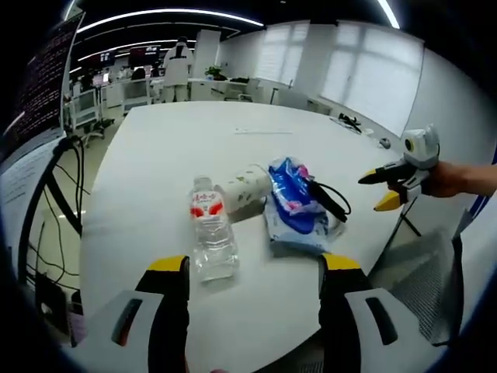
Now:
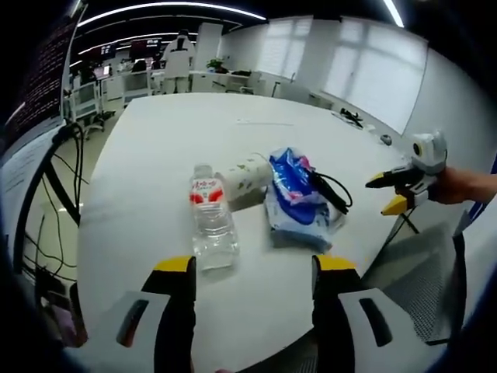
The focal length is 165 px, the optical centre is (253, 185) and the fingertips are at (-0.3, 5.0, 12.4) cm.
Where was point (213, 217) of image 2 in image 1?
[214, 230]
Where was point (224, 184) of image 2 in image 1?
[224, 197]
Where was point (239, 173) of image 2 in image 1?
[238, 185]
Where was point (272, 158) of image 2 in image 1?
[271, 168]
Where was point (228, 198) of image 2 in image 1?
[228, 210]
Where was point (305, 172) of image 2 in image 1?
[304, 182]
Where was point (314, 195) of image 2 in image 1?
[313, 204]
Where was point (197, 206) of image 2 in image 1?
[198, 219]
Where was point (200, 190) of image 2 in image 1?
[201, 203]
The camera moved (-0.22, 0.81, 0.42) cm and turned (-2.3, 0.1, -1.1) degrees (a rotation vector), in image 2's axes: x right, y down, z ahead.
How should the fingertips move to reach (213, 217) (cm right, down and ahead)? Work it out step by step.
Match in image 1: (214, 230)
Lens distortion: small
Corrected for the turn = (214, 230) rotated by (2.3, -0.1, 1.1) degrees = (213, 222)
Shift in y = 222 − 217 = 5 px, too small to triangulate
Estimated depth ≈ 18.8 cm
Right of the camera ≈ -4.7 cm
Down from the camera ≈ 3.7 cm
Offset = (right, down, depth) − fingertips = (-4.7, 3.7, 18.8) − (-0.3, 5.0, 12.4) = (-4.4, -1.3, 6.4) cm
Between the fingers? no
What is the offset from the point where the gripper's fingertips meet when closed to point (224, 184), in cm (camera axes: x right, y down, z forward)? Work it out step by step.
Match in image 1: (224, 197)
Lens distortion: small
Corrected for the turn = (224, 197) rotated by (2.3, -0.1, 1.1) degrees = (224, 190)
Shift in y = 190 − 184 = 6 px, too small to triangulate
Estimated depth ≈ 24.2 cm
Right of the camera = (x − centre x) × depth / focal length = (224 − 253) × 24.2 / 165 = -4.3 cm
Down from the camera = (y − centre y) × depth / focal length = (184 − 185) × 24.2 / 165 = -0.1 cm
Offset = (right, down, depth) − fingertips = (-4.3, -0.1, 24.2) − (-0.3, 5.0, 12.4) = (-4.0, -5.1, 11.8) cm
Between the fingers? no
